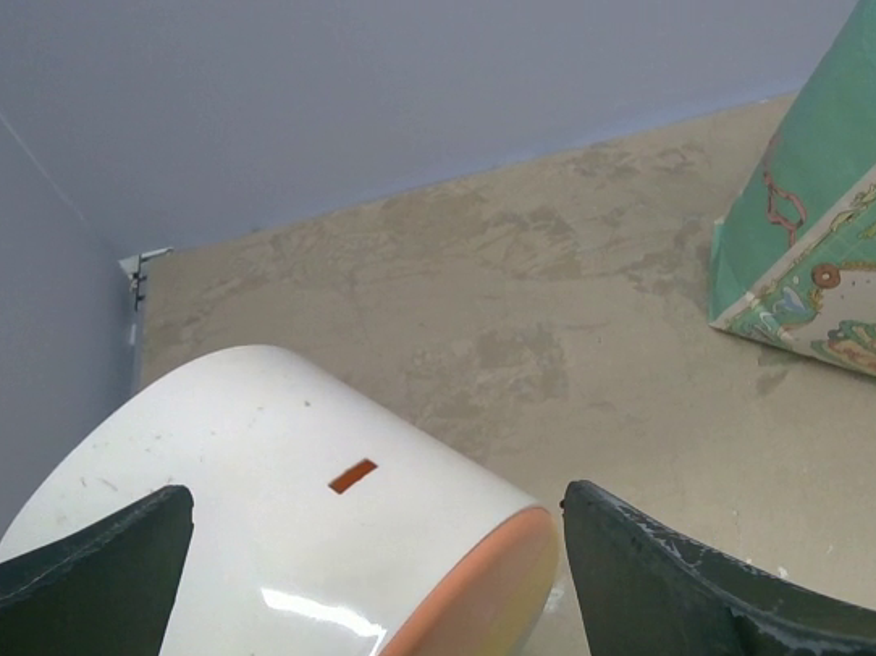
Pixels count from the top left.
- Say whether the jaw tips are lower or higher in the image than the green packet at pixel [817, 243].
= lower
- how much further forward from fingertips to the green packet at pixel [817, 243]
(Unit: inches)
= 10.5
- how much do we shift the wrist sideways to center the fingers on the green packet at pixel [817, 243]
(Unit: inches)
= 11.0 to the right
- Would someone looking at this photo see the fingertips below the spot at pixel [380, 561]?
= no
